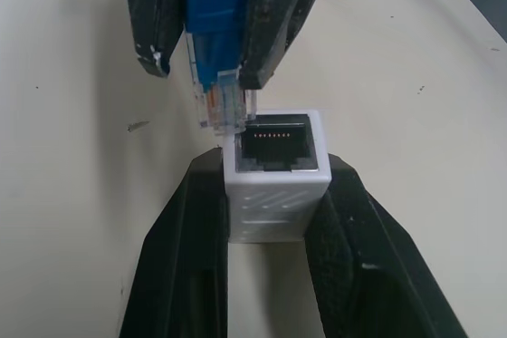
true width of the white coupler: 2.1 cm.
